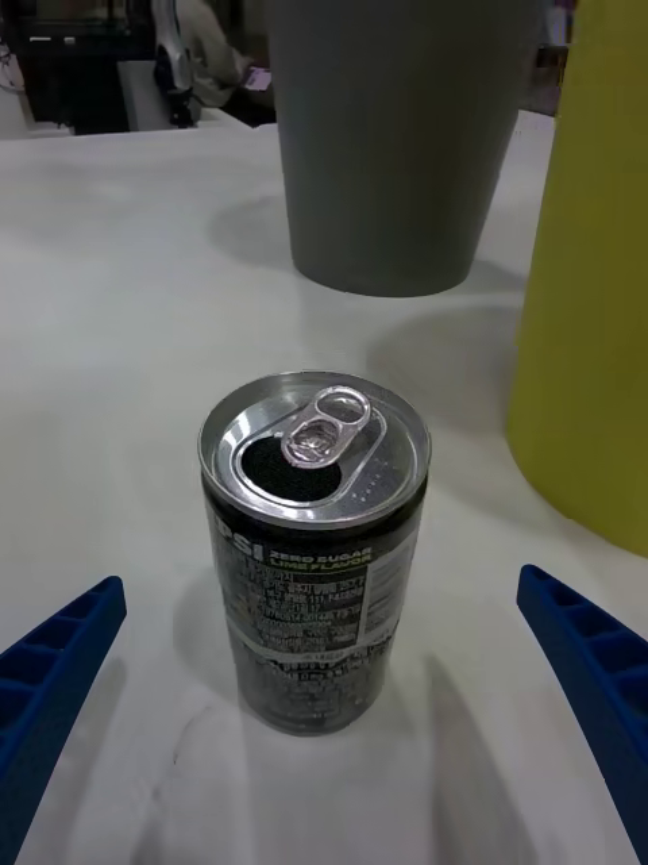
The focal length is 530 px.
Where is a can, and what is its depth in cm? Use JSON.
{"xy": [315, 541], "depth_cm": 10.5}
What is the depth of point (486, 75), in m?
0.313
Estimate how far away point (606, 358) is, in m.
0.198
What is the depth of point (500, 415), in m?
0.301
